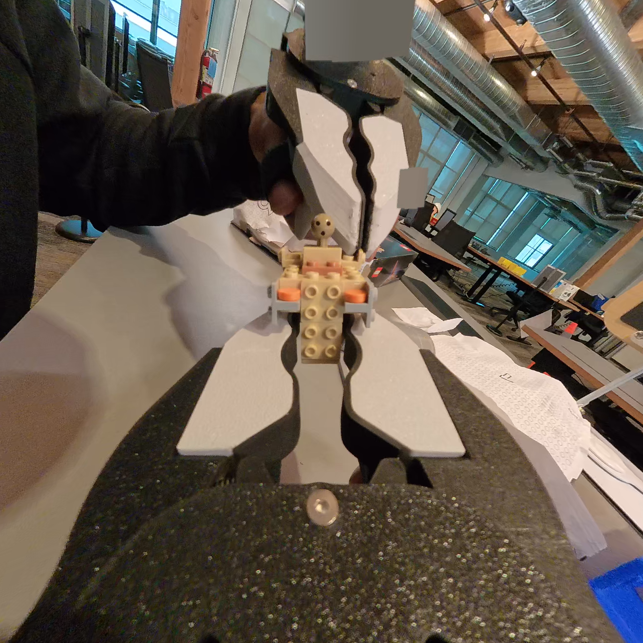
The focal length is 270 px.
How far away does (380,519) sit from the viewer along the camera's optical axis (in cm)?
4.8

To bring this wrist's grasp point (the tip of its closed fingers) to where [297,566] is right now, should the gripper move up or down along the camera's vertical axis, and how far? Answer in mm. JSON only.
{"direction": "down", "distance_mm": 48}

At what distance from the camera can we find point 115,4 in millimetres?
4321

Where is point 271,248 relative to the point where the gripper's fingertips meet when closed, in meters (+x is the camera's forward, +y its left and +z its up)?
(0.305, 0.083, 0.112)

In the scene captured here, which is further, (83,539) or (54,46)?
(54,46)

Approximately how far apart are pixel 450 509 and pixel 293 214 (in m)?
0.168

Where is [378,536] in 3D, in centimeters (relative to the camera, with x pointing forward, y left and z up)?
(4.6, -1.0, -3.7)

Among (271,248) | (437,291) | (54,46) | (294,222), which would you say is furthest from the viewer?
(437,291)

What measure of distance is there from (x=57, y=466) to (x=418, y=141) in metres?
0.258

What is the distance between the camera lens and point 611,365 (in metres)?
1.703

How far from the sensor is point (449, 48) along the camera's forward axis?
12.809ft

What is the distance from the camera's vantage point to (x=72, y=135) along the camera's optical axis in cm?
25.3

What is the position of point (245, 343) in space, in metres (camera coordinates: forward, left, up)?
(0.096, 0.027, -0.008)

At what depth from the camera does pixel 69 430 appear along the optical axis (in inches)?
5.83

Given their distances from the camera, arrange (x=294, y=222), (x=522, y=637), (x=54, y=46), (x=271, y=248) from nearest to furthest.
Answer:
(x=522, y=637) < (x=294, y=222) < (x=54, y=46) < (x=271, y=248)

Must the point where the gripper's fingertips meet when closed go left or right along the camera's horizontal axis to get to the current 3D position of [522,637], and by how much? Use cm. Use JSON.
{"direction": "right", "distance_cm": 2.8}

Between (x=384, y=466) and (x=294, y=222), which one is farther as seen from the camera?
(x=294, y=222)

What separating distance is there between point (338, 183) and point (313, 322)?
6.4cm

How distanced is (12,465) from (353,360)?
169 mm

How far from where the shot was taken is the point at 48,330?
0.616 ft

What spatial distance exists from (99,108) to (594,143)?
6.988 metres

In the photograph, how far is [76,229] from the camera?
152.6 centimetres

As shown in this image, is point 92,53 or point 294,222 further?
point 92,53

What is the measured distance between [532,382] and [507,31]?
5451mm

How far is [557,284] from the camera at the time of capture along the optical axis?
3.614m

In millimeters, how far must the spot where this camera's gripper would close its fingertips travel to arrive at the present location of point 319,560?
112

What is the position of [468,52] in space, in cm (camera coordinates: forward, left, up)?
(396.6, -215.9, 396.1)
